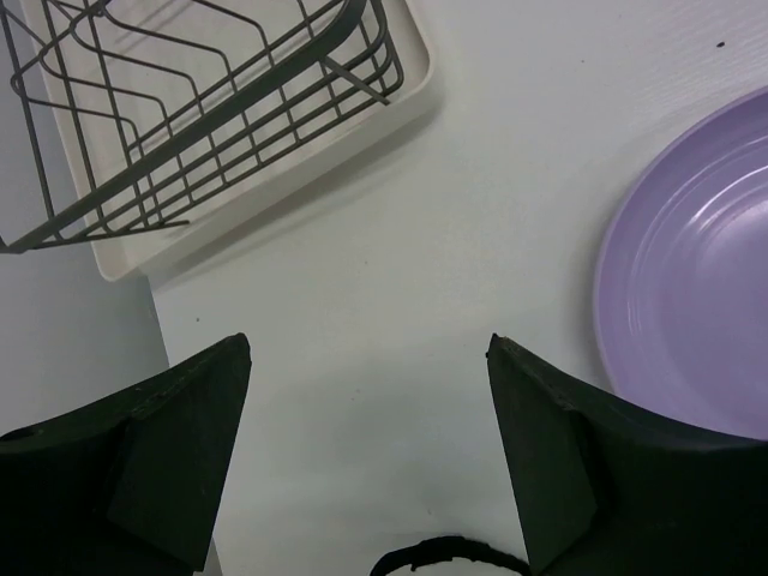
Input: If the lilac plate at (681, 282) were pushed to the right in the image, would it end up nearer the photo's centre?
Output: no
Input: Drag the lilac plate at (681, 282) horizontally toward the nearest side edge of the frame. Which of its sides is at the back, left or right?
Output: left
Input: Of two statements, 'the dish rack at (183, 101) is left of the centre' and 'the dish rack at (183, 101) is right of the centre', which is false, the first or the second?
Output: the second
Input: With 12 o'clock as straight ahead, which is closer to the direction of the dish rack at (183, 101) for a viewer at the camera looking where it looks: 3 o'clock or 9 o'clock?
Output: 9 o'clock
